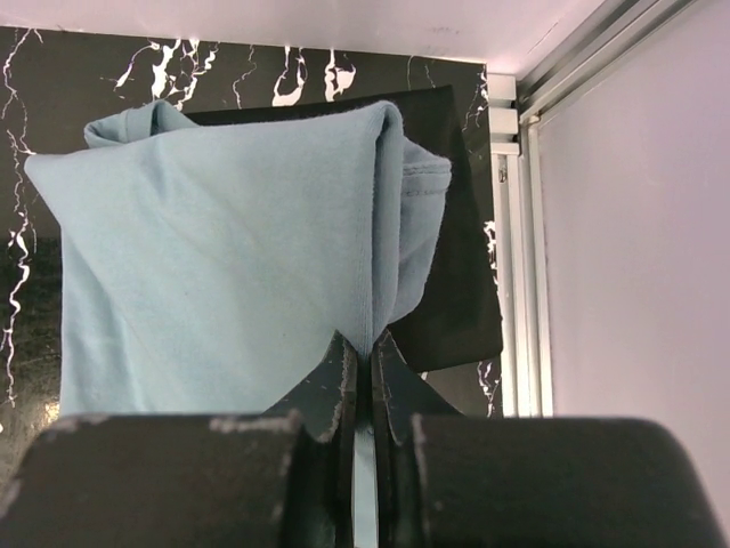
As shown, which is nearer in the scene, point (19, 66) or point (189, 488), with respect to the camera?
point (189, 488)

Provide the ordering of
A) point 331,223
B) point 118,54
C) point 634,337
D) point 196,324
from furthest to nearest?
point 118,54 → point 634,337 → point 196,324 → point 331,223

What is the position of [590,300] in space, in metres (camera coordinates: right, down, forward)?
(0.162, 0.016, 0.325)

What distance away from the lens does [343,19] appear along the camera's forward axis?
0.991ft

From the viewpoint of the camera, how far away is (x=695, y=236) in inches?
9.52

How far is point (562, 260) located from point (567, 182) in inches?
2.43

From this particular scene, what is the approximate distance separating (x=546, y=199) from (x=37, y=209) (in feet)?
1.239

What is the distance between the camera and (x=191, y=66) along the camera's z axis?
0.316 m

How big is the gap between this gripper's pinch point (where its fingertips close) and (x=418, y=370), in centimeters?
17.9

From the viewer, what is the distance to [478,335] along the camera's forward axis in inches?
12.79

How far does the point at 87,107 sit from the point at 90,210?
0.196 m

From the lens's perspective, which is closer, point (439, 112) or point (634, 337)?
point (634, 337)

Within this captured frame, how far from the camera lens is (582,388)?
0.334 metres

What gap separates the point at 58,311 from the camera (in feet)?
0.954

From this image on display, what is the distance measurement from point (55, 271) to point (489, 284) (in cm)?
29.9

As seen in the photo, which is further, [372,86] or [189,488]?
[372,86]

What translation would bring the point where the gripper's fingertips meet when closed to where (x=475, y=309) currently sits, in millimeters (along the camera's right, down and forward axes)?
(78, 3, 176)

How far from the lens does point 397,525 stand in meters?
0.054

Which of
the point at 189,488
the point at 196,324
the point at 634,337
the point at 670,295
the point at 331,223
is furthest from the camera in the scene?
the point at 634,337

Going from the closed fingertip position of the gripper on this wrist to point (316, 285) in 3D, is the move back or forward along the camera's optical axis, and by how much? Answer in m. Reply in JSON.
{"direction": "back", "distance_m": 0.032}

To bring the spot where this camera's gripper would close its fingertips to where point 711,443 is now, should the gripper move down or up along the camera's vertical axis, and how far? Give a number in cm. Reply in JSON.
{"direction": "down", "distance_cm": 6.8}

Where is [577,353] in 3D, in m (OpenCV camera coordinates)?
(0.159, 0.057, 0.339)

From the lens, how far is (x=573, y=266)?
1.126ft

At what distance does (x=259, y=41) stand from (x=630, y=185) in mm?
275

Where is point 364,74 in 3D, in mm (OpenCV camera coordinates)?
(-4, -155, 338)

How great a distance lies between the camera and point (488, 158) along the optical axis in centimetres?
34.6

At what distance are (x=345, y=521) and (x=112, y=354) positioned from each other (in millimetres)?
209
